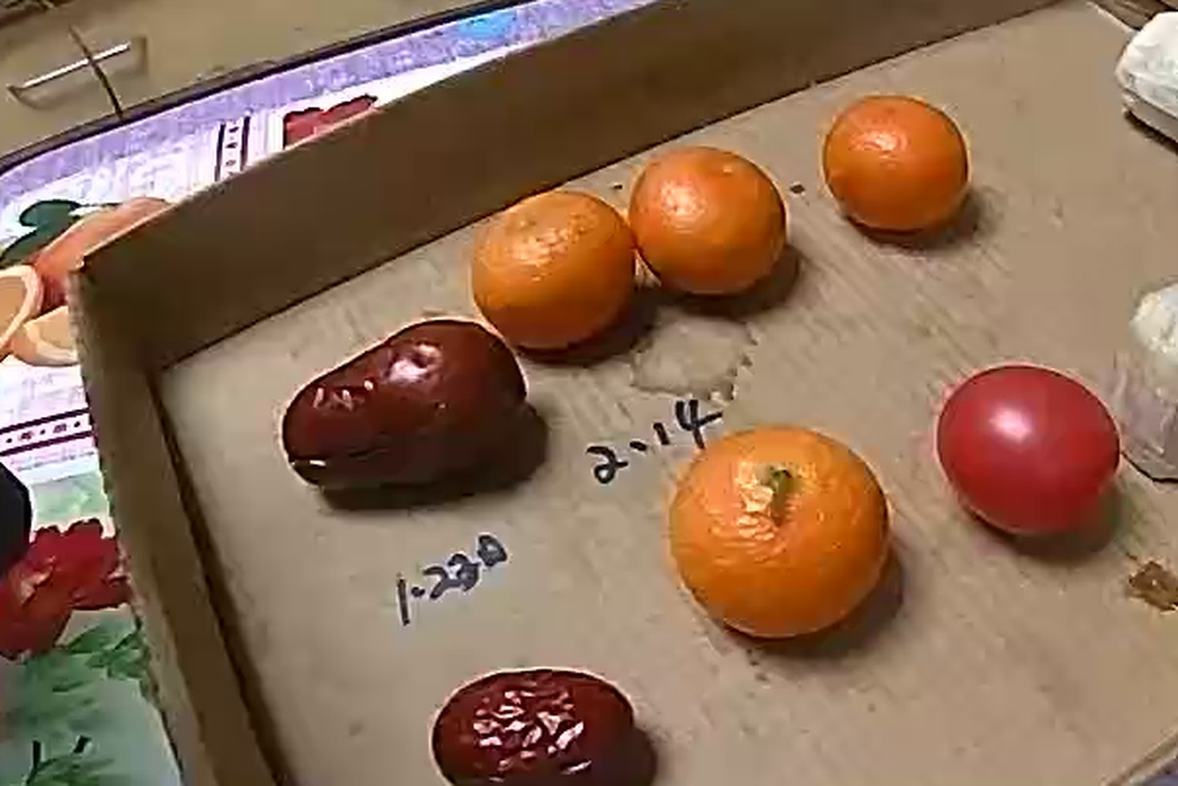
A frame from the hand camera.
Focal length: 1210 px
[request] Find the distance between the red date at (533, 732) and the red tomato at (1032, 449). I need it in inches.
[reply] approximately 3.8 inches
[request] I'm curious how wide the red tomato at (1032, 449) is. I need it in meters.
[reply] approximately 0.032 meters
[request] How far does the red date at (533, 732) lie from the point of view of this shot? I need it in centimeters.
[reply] approximately 18.2 centimeters
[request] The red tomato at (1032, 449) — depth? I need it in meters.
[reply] approximately 0.203 meters
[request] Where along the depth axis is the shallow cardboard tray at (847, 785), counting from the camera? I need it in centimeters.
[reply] approximately 19.4 centimeters
